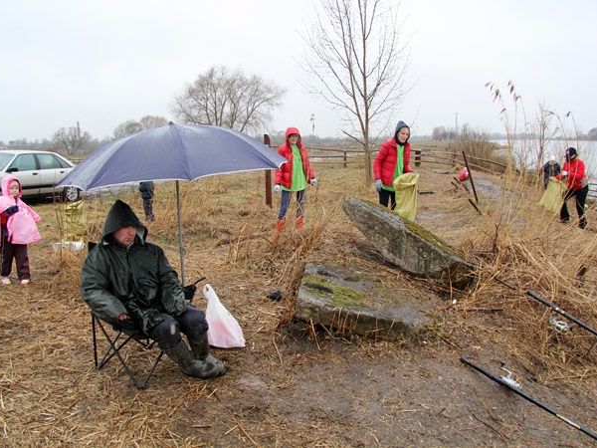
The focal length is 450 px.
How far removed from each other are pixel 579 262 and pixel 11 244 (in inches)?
220

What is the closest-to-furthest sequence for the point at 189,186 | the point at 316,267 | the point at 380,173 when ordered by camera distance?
the point at 316,267
the point at 380,173
the point at 189,186

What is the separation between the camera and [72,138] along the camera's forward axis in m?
37.2

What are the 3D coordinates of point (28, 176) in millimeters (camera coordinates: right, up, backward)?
(-5768, 1010, -9496)

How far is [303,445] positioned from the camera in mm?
2313

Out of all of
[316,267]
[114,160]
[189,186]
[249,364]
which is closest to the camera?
[114,160]

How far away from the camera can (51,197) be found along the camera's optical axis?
10168 mm

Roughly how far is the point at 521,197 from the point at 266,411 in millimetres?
3619

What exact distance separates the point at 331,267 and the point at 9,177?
3342 millimetres

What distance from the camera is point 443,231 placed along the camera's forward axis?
709 cm

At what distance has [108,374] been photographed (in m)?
2.91

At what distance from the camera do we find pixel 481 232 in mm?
4946

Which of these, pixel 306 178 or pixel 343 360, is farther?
pixel 306 178

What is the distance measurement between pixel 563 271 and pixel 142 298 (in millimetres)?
3786

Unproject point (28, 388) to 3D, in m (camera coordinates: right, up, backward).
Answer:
(-1.66, -1.01, -2.73)

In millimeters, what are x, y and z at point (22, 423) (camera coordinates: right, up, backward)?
(-1501, -1084, -2417)

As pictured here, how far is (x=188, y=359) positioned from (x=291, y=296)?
119 centimetres

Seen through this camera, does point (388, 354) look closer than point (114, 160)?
No

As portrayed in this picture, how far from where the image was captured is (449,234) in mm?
6587

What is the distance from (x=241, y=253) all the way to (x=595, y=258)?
3.79 metres

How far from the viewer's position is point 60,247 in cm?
498

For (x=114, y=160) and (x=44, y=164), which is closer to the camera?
(x=114, y=160)

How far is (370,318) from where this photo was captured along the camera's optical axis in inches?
127
